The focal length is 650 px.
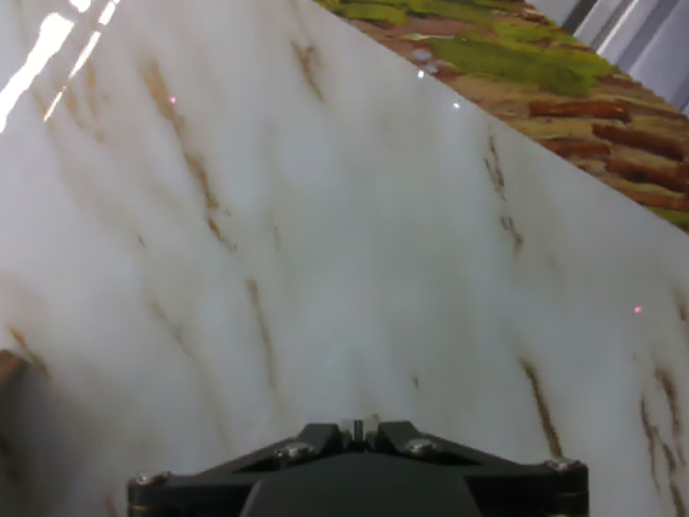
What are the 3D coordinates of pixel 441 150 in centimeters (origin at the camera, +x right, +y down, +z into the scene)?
(5.8, -6.5, 38.8)

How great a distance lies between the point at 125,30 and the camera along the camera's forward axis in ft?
1.361

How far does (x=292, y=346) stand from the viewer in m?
0.401

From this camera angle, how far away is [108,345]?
1.371ft

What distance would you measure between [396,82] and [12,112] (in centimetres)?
24.7

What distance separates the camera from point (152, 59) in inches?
16.24

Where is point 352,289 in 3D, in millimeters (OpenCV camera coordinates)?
(5, 19, 396)

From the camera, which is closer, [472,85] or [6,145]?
[472,85]

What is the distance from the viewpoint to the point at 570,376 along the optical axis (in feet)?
1.240

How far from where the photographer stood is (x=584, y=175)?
377 millimetres

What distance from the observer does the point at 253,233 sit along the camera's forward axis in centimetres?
40.4

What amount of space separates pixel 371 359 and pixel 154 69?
22.6cm

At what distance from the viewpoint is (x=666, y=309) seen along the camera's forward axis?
371 mm

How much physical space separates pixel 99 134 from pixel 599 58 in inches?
12.18

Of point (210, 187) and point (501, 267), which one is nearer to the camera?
point (501, 267)

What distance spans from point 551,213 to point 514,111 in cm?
6.5

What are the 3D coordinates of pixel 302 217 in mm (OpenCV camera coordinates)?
(-26, -25, 400)

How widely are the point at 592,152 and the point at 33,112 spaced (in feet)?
1.142

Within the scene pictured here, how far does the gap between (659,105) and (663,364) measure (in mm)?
150

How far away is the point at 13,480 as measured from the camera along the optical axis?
427 mm

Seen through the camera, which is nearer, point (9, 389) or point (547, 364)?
point (547, 364)
